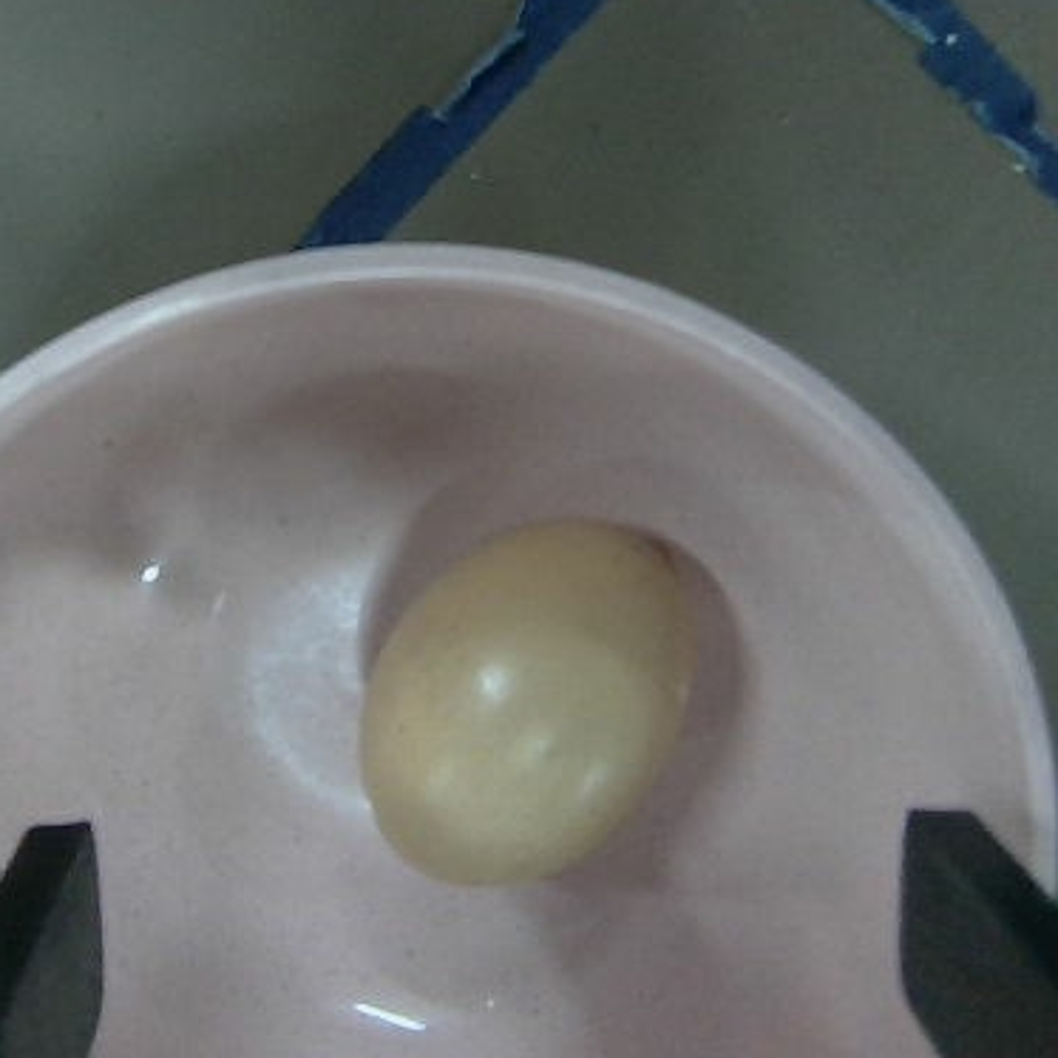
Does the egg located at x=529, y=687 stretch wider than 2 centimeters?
Yes
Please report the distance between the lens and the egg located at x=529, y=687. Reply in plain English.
The distance between the lens and the egg located at x=529, y=687 is 181 millimeters.
